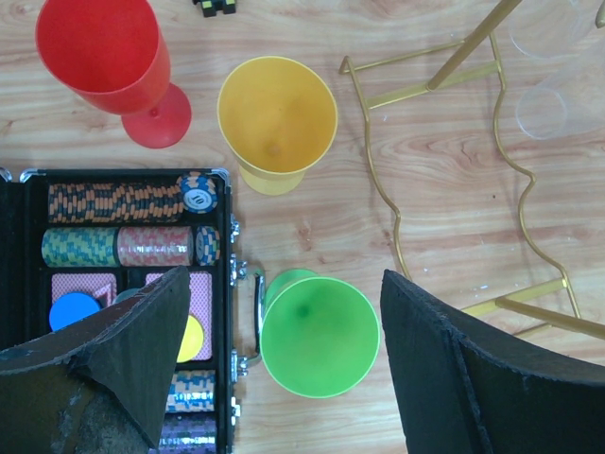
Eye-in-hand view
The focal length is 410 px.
(1) If the arm must grab whichever item is horizontally nearer the right edge of the image, which does it take, the green cup or the red goblet?
[1] the green cup [2] the red goblet
Solution: 1
(2) Sorting by position in the frame with the lowest in the image listed first, which of the green cup or the red goblet comes first?
[1] the green cup [2] the red goblet
Solution: 1
(3) From the camera's view, does putting your hand on the right side of the green cup and pushing move the green cup toward the red goblet?
[1] yes [2] no
Solution: 1
(4) Ranking the objects by how close they appear to the image's bottom edge, closest first, does the green cup rank above the red goblet?
[1] no [2] yes
Solution: 2
